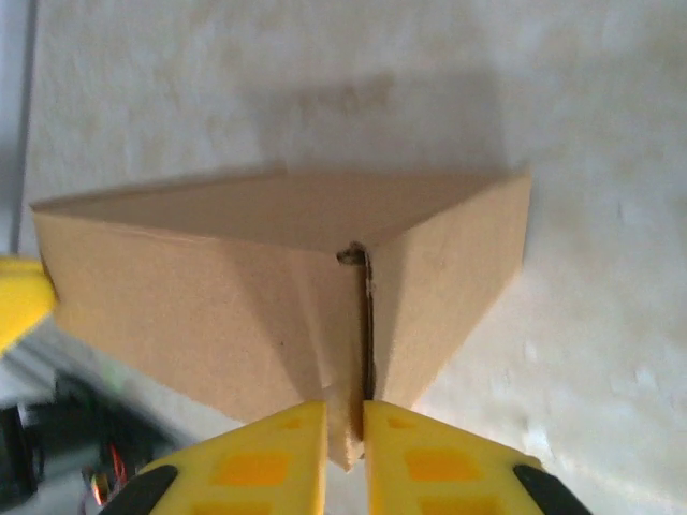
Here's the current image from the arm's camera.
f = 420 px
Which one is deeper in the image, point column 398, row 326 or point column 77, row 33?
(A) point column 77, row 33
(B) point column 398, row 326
A
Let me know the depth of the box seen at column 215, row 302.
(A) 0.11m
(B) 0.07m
A
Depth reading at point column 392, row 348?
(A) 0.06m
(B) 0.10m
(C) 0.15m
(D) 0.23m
B
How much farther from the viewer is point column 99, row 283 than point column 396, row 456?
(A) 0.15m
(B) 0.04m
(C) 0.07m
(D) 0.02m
C
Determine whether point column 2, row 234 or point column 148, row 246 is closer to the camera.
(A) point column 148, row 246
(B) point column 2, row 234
A
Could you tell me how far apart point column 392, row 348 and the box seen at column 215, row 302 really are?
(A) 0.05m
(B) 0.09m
A
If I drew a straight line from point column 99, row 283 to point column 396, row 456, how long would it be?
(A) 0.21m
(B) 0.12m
B
